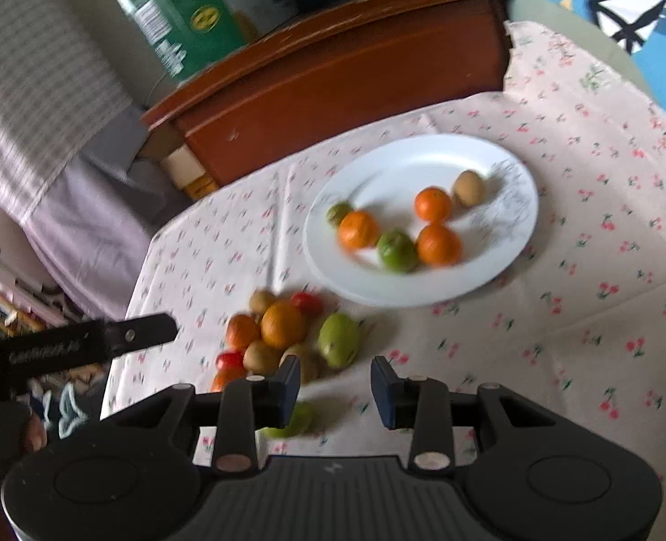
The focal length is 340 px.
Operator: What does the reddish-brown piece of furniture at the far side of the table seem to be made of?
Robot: It seems to be made of polished wood.
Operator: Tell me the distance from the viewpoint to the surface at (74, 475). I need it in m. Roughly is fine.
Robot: 0.04
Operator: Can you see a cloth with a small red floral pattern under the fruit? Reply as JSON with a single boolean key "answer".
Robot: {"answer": true}
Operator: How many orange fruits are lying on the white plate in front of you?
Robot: Three orange fruits
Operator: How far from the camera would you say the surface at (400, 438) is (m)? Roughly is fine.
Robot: 0.17
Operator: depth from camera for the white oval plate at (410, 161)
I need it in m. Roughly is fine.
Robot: 0.32
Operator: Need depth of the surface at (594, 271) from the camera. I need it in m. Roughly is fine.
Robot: 0.18
